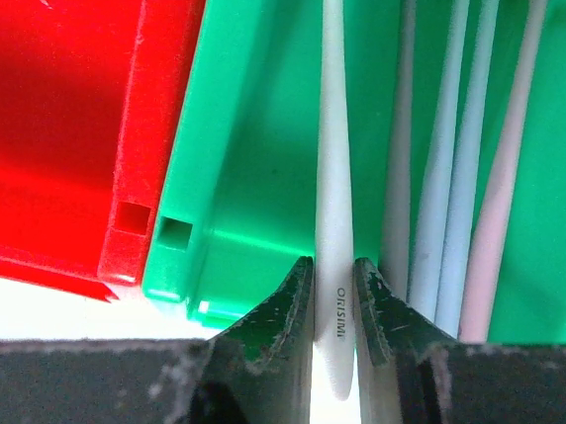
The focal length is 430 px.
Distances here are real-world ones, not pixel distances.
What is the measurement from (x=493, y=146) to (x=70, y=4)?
0.153 metres

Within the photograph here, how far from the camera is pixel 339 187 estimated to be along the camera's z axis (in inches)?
5.14

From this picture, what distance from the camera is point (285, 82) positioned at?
16.0 cm

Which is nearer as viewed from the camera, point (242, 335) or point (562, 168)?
point (242, 335)

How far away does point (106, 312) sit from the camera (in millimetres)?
200

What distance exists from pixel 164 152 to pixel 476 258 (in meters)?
0.102

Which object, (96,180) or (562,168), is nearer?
(562,168)

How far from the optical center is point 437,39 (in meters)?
0.147

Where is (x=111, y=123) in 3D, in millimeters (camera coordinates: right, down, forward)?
(-63, -33, 166)

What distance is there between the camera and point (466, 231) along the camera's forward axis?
13.2 centimetres

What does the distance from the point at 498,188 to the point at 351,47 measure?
0.072 meters

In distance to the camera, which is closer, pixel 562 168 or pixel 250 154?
pixel 562 168

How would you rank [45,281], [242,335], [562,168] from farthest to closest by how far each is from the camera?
[45,281] > [562,168] > [242,335]

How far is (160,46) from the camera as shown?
0.087 metres

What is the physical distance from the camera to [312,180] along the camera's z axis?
171 millimetres

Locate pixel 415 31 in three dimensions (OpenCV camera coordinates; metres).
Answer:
(0.047, -0.064, 0.146)

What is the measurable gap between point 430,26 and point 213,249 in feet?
0.373

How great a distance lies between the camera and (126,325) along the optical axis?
0.202m

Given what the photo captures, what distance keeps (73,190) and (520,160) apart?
0.165m

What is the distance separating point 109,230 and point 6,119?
0.097 metres

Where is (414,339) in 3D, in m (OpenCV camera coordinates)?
(0.024, 0.023, 0.074)

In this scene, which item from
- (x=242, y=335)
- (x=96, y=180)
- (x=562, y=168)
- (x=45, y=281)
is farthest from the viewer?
(x=96, y=180)

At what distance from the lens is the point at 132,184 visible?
95mm
